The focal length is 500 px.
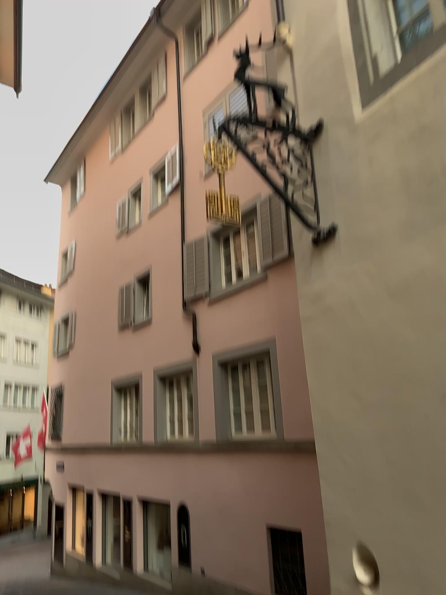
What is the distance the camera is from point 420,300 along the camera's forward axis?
9.73 ft

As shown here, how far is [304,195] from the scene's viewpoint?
13.3 ft

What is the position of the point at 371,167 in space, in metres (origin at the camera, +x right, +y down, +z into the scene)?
(1.01, -0.87, 3.38)

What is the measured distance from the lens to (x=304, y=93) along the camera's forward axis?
414 centimetres

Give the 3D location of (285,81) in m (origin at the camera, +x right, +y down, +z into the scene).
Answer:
(0.53, -1.84, 4.27)

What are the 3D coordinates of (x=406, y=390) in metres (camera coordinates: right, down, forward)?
(1.11, 0.57, 3.02)

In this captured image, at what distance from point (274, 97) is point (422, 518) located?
314 centimetres

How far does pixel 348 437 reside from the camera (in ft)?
11.3

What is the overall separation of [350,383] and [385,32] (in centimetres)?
256

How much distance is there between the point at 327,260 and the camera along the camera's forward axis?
379cm

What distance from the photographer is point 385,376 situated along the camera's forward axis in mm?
3174

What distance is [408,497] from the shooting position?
2.94 m

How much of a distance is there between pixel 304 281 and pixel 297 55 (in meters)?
1.96

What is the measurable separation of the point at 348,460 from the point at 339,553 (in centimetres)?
66

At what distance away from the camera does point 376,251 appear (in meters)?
3.31

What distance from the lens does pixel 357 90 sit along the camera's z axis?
11.7 ft
